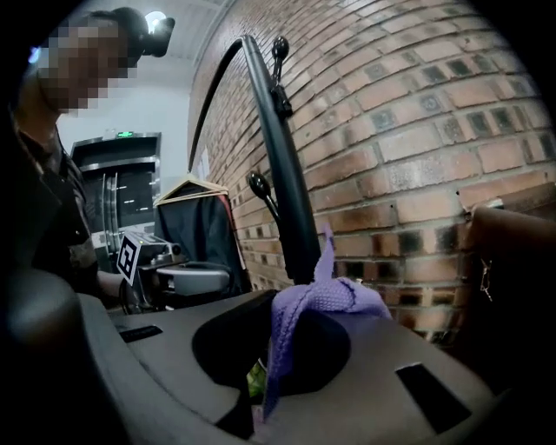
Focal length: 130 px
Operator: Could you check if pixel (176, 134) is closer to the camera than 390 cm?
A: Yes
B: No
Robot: A
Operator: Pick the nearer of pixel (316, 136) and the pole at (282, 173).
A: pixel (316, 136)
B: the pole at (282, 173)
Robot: B
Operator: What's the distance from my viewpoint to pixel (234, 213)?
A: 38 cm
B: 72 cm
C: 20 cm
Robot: B
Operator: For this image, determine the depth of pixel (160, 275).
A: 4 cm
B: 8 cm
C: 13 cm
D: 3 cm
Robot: C
